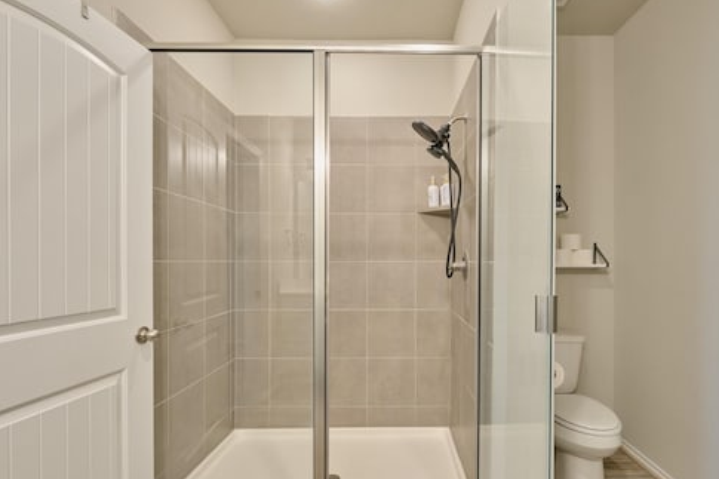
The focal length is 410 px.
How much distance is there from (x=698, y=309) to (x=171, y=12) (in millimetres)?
2882

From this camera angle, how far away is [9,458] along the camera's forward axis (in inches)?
42.3

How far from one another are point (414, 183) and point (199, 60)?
1.40m

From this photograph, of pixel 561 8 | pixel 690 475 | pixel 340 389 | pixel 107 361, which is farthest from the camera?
pixel 340 389

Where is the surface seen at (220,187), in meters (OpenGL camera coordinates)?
(-0.57, 0.21, -1.79)

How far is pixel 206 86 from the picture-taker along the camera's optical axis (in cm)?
181

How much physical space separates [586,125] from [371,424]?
7.84ft

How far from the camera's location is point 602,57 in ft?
8.34

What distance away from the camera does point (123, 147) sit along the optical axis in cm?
148

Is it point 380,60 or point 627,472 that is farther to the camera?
point 380,60

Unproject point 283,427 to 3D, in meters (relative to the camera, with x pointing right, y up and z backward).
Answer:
(-0.31, -0.80, -1.73)

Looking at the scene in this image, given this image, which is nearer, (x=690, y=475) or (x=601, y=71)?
(x=690, y=475)

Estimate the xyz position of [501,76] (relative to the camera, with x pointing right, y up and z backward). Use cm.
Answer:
(48, 54, -135)

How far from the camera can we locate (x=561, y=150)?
8.34 feet

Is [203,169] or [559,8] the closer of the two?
[203,169]

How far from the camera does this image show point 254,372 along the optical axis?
1.77 m

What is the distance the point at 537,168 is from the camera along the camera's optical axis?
975 millimetres

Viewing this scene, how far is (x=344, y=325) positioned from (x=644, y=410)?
73.1 inches

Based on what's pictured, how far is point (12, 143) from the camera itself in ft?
3.68

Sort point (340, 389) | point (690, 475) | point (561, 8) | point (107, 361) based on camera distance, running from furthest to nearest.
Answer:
point (340, 389) > point (561, 8) > point (690, 475) > point (107, 361)

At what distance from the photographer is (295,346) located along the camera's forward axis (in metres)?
1.71

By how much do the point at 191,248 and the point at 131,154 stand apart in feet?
1.45

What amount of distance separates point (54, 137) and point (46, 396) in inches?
27.8
